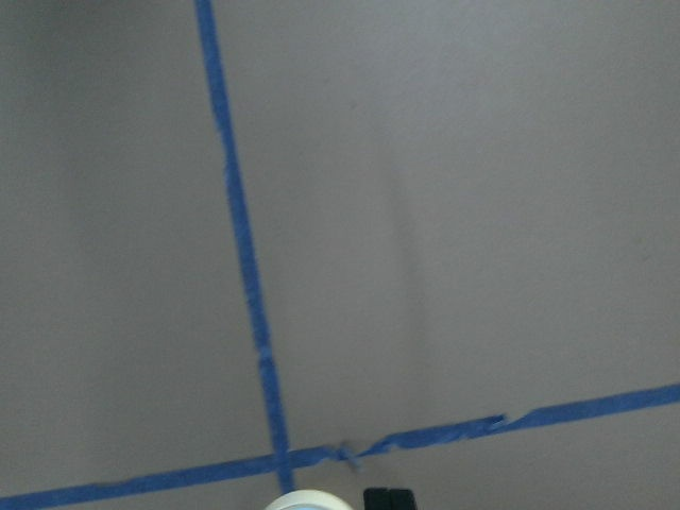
> Could you estimate how far the surface at [449, 142] is from the camera? A rough figure will do.
Approx. 27 cm.
> What's the distance from my viewpoint to the surface at [286, 353]? A rough figure will do.
Approx. 28 cm.
> What distance is the surface at [367, 221] from the camera at? A rough figure will do.
Approx. 28 cm.
> How much distance separates the camera from the surface at [455, 370]? A rough figure will do.
Approx. 27 cm.
> What distance is the surface at [630, 472] from the camera at? A rough figure will do.
Approx. 26 cm.
> Quick one: depth of the surface at [18, 310]? A rough figure will do.
Approx. 29 cm.
